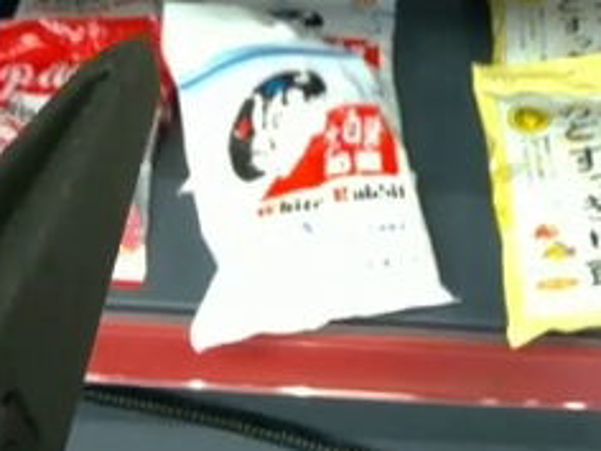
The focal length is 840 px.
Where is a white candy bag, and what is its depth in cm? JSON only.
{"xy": [299, 159], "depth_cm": 39.4}
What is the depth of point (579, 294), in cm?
36.9
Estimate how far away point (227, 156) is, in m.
0.401
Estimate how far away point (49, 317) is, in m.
0.089
